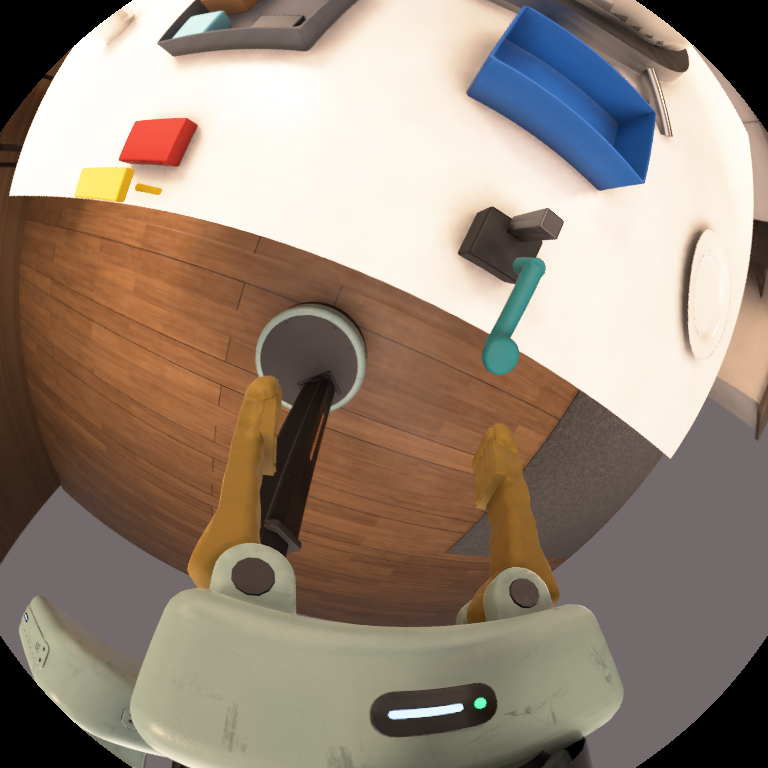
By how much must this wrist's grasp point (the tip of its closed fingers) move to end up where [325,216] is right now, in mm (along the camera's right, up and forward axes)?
(-54, 176, 85)

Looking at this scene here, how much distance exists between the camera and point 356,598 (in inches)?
86.52

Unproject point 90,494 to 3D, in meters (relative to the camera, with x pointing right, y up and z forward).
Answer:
(-3.352, -1.262, 1.674)

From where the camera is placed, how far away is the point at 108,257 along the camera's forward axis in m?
0.86

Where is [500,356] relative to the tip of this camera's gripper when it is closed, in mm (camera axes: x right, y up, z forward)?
(73, 38, 28)

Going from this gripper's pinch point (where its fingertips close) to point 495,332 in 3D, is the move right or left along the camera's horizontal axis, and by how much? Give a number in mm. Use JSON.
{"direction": "right", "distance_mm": 74}

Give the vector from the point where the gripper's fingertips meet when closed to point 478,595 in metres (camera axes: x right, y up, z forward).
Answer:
(0.026, -0.039, -0.076)

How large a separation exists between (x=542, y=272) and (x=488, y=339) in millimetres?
61

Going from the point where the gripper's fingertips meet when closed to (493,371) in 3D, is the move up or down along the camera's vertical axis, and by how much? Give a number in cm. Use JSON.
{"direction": "up", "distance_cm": 2.9}

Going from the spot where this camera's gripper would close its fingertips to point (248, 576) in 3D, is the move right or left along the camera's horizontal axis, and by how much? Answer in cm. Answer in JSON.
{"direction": "left", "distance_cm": 2.8}

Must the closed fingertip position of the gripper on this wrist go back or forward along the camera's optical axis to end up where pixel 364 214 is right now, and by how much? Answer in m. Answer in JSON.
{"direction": "forward", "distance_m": 0.086}

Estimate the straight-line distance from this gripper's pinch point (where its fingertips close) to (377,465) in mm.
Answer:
1359

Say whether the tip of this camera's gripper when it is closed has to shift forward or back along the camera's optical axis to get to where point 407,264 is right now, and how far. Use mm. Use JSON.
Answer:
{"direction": "forward", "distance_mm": 108}

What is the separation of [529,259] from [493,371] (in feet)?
0.27

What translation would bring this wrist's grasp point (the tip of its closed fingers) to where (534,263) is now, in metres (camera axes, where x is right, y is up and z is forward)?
(0.098, 0.100, 0.017)

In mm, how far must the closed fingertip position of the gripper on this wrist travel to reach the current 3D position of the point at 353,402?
1144

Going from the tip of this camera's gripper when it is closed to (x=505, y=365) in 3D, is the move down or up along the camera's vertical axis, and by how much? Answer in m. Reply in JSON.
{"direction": "up", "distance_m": 0.033}

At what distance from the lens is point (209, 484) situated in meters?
1.49

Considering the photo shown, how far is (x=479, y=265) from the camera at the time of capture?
0.23m
